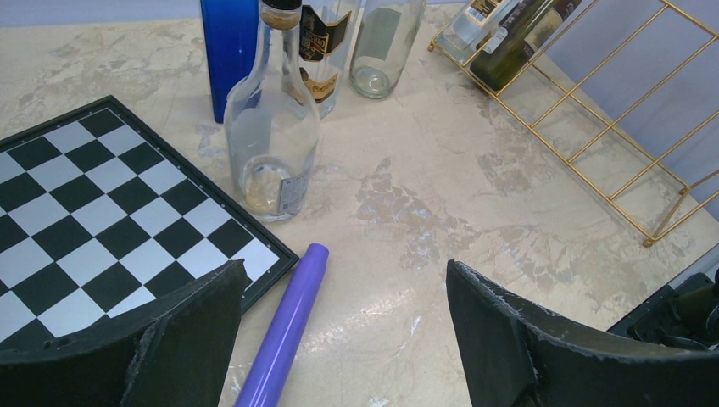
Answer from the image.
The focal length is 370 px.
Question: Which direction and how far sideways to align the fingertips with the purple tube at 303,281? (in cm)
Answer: left by 5.5 centimetres

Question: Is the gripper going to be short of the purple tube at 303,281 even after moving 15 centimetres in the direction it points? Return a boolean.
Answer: false

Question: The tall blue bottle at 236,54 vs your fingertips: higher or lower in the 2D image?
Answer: higher

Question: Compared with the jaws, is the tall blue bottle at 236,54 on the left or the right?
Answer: left

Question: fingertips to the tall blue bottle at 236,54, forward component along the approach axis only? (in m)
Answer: approximately 0.321 metres

